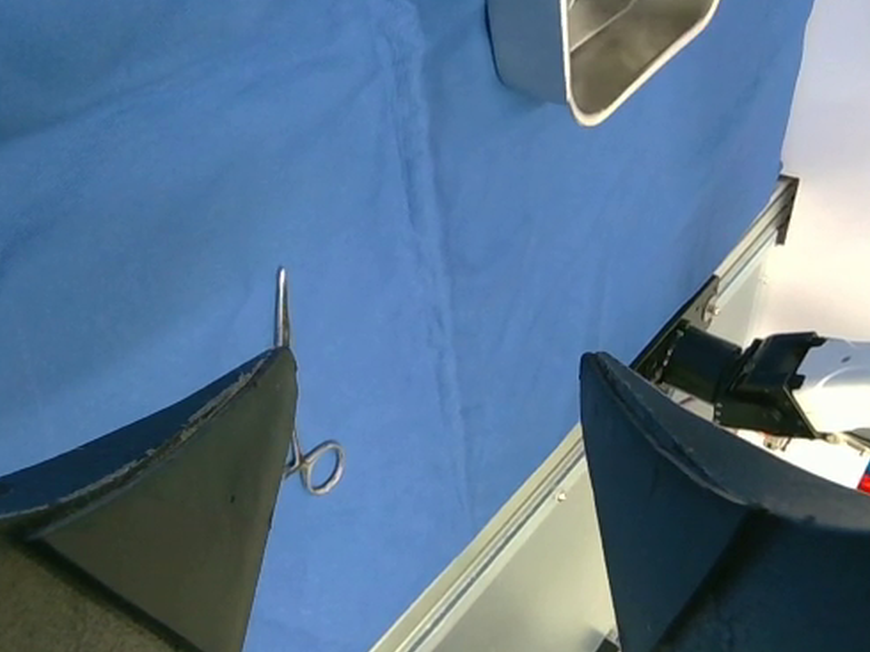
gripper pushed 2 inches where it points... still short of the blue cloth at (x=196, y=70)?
yes
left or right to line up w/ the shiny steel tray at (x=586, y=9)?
right
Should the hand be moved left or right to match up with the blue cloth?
left
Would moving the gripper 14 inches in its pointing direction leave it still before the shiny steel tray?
no
